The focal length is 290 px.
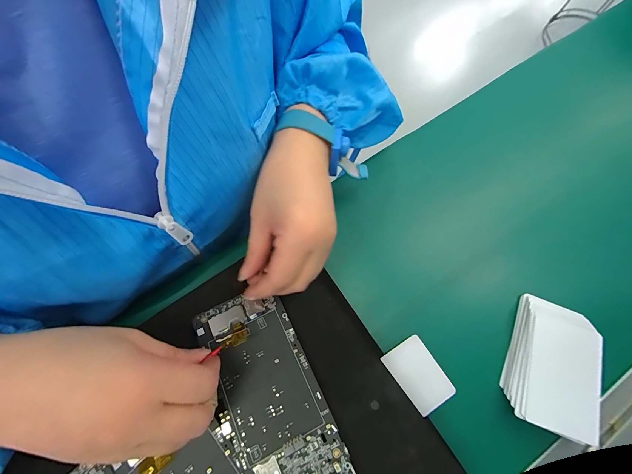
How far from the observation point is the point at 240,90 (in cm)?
19.2

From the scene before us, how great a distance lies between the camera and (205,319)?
238 mm

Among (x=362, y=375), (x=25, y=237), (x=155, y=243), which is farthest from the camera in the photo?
(x=362, y=375)

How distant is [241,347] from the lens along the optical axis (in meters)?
0.229

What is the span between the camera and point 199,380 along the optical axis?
172mm

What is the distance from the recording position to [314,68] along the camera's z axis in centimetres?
22.8

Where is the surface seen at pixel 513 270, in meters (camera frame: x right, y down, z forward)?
(0.485, 0.083, 0.701)

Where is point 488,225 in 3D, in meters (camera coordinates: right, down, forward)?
(0.458, -0.031, 0.756)

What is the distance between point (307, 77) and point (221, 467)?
302mm

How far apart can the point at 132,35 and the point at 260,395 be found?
0.232 metres

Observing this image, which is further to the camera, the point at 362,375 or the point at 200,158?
the point at 362,375

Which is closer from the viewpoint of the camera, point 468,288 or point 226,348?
point 226,348

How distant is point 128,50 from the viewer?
0.132 m

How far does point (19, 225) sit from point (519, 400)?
0.359 m

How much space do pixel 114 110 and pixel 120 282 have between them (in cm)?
11.4

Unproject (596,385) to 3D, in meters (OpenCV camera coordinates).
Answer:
(0.223, 0.118, 0.227)

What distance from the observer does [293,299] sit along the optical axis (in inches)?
9.54

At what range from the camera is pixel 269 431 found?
0.207m

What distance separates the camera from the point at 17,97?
0.134m

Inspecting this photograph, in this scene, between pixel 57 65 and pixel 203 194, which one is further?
pixel 203 194

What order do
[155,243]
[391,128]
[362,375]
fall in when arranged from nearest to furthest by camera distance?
1. [155,243]
2. [362,375]
3. [391,128]

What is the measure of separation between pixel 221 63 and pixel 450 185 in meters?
0.791

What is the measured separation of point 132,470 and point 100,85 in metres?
0.250
